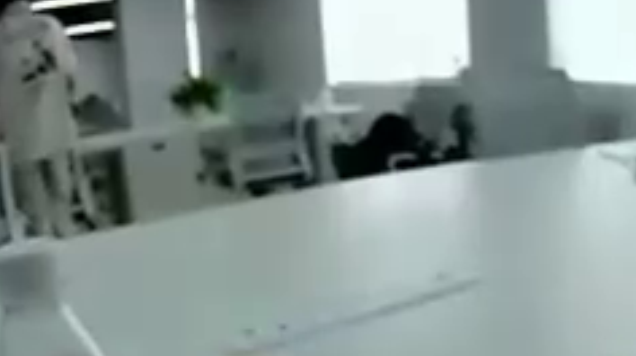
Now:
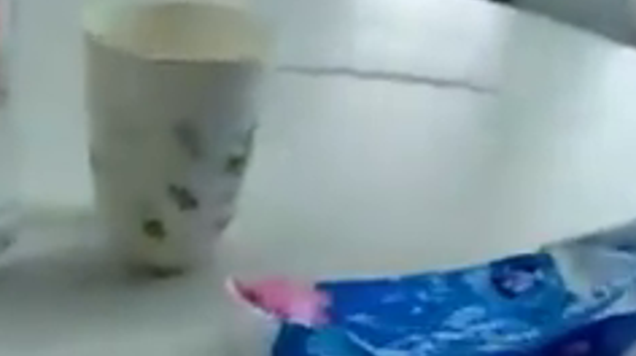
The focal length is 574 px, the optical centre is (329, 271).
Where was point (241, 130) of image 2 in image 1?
out of view
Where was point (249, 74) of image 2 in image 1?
out of view
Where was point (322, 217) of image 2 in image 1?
out of view
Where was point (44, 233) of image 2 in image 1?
out of view
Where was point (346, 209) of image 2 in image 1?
out of view
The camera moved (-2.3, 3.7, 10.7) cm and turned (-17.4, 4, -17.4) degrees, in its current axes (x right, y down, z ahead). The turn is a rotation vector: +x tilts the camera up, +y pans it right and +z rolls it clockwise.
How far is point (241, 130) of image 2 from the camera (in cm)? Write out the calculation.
Same point in image 1: out of view, so can't triangulate
Estimated depth ≈ 17.3 cm
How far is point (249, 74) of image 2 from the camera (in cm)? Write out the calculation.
Same point in image 1: out of view, so can't triangulate
Estimated depth ≈ 15.8 cm
